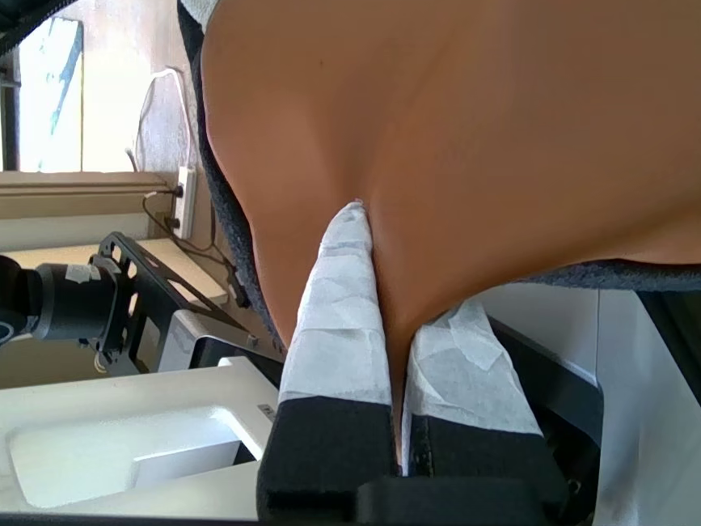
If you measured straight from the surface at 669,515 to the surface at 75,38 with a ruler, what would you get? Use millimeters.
About 2826mm.
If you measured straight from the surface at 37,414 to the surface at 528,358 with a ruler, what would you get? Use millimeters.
About 382mm.
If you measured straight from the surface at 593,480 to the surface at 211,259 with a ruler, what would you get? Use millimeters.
About 1346mm.
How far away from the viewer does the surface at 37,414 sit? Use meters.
About 0.295m.
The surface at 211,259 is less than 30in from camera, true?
No.
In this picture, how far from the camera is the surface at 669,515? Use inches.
About 16.2in.
